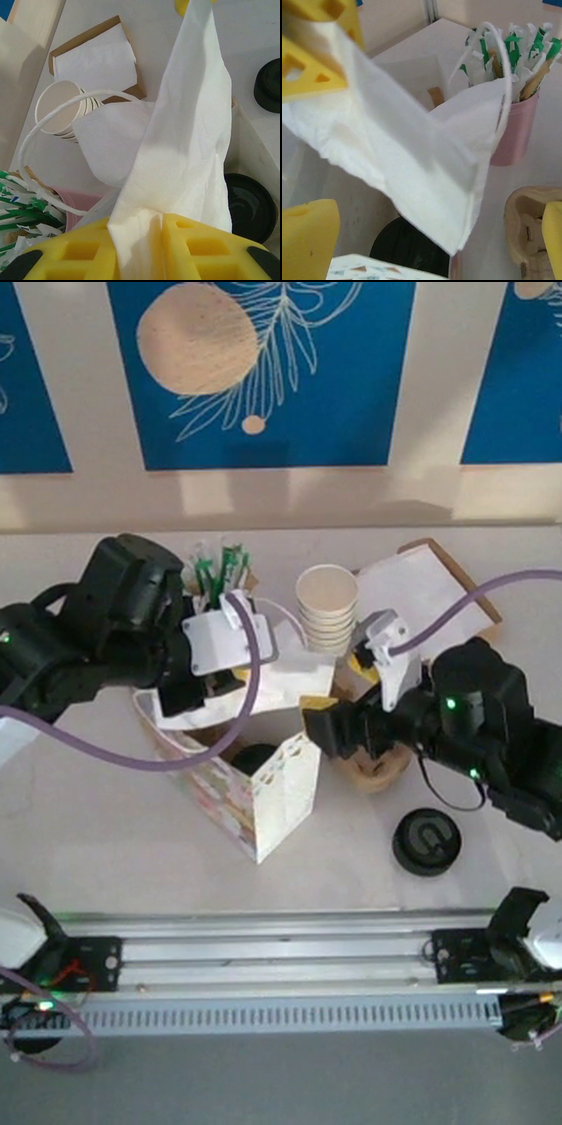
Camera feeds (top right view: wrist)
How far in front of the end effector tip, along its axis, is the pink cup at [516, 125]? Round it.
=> 29 cm.
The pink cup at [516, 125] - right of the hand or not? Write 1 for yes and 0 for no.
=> 1
